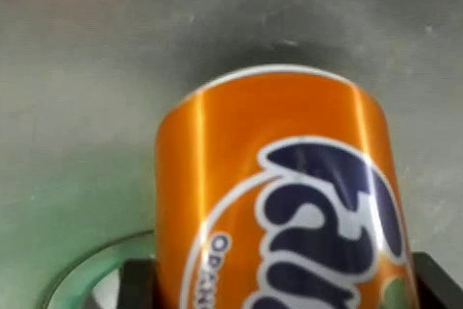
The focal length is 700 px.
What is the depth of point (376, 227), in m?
0.137
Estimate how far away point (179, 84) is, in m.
0.187
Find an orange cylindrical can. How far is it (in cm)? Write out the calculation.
Position in the image: (287, 293)
Endpoints: (158, 284), (408, 244)
Size in the image = √((408 - 158)² + (284 - 244)²) = 253 px
Physical size ≈ 5.1 cm
Depth = focal length × physical size / size in the image = 700 × 5.1 / 253 = 14.1 cm
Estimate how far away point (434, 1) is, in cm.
17.0
